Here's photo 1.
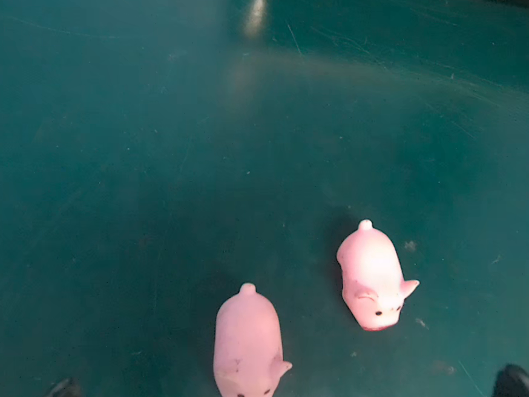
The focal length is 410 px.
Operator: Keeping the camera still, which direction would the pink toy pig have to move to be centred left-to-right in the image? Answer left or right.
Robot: left
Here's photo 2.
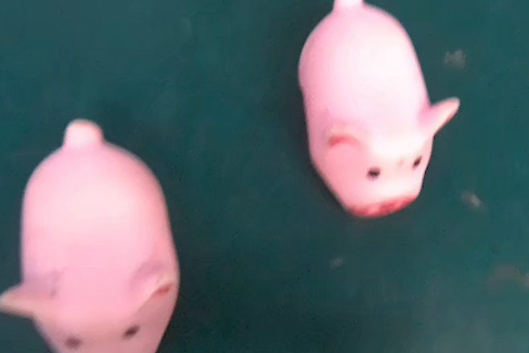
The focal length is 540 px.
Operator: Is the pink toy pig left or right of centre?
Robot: right
